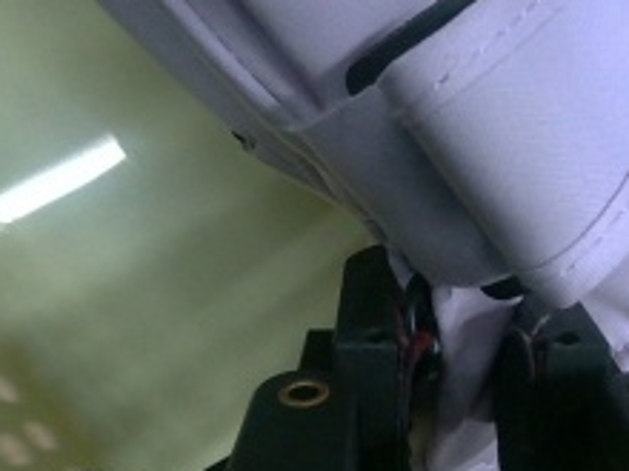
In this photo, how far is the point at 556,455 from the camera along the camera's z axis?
0.243 feet

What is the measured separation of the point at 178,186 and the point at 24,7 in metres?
0.070

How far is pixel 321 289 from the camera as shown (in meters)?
0.192

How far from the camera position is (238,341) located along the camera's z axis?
0.188 meters

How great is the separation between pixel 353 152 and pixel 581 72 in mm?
28

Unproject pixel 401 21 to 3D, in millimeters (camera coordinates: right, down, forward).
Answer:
(10, -24, 70)

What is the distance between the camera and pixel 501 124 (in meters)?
0.066

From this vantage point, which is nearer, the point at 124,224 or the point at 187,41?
the point at 187,41

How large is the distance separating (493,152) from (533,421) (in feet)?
0.112

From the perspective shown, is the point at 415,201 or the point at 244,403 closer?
the point at 415,201

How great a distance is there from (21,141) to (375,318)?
151mm

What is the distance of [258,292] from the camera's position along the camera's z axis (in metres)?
0.191

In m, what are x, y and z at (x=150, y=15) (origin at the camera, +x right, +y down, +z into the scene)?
(-0.019, -0.026, 0.078)

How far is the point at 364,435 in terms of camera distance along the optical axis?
0.252ft

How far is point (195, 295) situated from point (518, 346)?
0.126 meters

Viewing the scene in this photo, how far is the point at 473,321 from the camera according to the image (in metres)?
0.085

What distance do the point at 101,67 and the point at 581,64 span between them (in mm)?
164

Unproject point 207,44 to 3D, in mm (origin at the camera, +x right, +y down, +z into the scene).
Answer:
(-12, -22, 75)

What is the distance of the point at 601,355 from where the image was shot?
72mm

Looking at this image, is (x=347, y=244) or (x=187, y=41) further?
(x=347, y=244)

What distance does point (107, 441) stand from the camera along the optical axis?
180 millimetres
